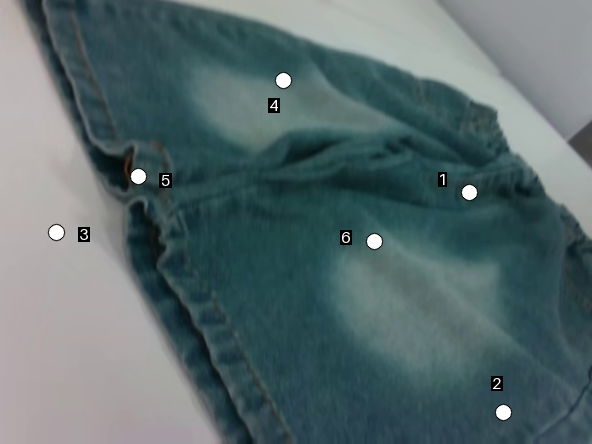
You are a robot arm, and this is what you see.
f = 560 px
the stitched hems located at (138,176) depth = 25 cm
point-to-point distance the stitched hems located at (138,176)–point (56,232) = 4 cm
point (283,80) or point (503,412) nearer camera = point (503,412)
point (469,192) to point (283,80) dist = 17 cm
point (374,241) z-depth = 31 cm
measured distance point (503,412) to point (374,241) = 11 cm
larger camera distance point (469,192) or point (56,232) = point (469,192)
